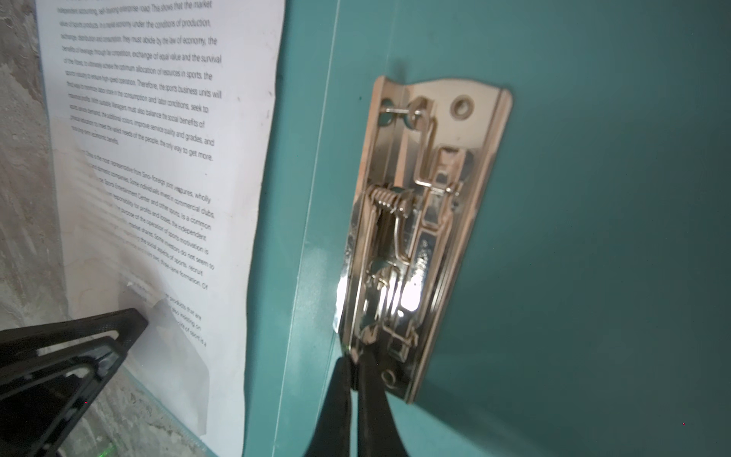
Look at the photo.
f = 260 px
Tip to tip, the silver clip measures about 0.088 meters.
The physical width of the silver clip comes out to 0.036 meters.
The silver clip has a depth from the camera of 0.077 meters.
